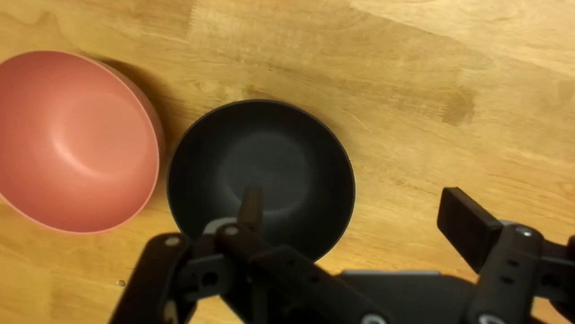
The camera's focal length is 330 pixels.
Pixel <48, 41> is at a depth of 33.4 cm.
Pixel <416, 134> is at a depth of 34.7 cm.
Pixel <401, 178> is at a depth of 36.1 cm.
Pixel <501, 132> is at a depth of 34.4 cm.
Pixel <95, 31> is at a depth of 32.9 cm.
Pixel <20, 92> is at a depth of 31.1 cm.
